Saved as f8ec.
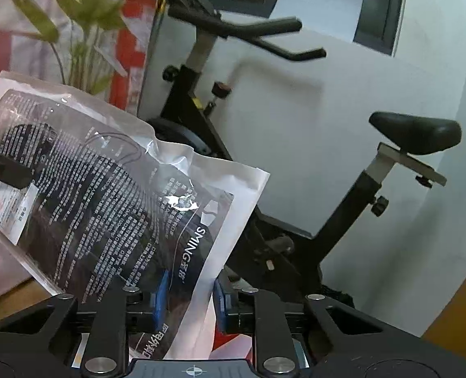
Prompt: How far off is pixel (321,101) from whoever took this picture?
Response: Approx. 997 mm

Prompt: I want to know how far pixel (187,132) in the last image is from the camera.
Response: Approx. 918 mm

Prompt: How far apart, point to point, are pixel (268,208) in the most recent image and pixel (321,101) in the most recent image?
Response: Approx. 450 mm

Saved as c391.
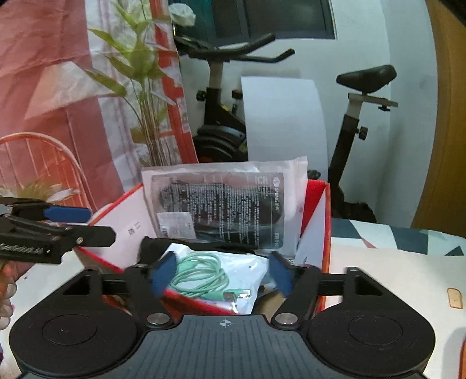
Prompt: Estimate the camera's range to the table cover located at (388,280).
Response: Approx. 268 mm

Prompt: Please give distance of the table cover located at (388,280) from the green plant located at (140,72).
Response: Approx. 868 mm

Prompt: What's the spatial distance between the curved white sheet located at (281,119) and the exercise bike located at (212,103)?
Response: Approx. 322 mm

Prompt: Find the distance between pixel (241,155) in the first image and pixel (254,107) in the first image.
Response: Approx. 194 mm

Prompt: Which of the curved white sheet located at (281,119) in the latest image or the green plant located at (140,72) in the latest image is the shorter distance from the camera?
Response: The green plant

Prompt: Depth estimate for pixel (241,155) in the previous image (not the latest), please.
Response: Approx. 1166 mm

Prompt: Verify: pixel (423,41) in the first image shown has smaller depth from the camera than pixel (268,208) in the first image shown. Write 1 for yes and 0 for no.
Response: 1

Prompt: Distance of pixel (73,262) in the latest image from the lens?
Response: Approx. 400 mm

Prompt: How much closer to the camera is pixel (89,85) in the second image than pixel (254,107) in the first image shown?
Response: 633 mm

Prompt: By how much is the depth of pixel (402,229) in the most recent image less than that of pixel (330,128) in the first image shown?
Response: 645 mm

